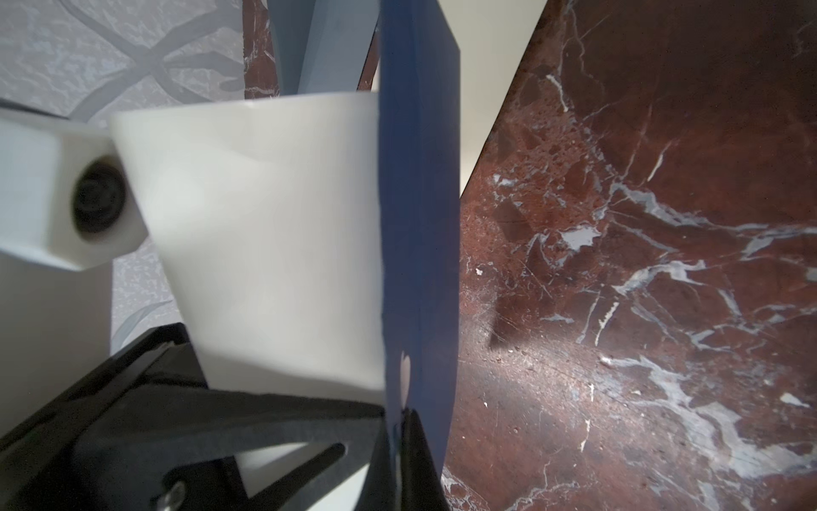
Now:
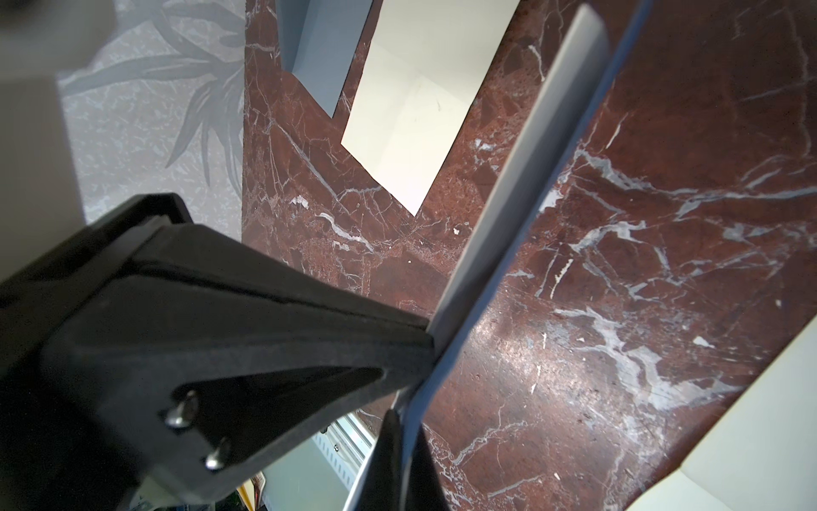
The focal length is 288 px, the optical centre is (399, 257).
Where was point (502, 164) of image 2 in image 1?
[526, 200]
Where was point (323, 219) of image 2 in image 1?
hidden
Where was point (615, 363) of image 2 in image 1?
[683, 421]
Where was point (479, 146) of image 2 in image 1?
[498, 181]
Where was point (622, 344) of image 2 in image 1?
[688, 399]
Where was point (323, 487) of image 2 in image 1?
out of view
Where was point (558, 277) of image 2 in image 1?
[602, 322]
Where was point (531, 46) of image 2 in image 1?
[549, 76]
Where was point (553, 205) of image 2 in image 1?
[589, 243]
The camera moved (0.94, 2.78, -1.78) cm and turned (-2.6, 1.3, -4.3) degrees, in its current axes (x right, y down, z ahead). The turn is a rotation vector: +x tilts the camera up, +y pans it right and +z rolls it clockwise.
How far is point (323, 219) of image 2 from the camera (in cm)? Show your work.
Match in image 1: hidden, so can't triangulate
Depth ≈ 40.3 cm
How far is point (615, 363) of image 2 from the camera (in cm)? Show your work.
Match in image 1: (683, 421)
Lens distortion: small, but non-square pixels can throw off triangulation
Depth ≈ 19.7 cm
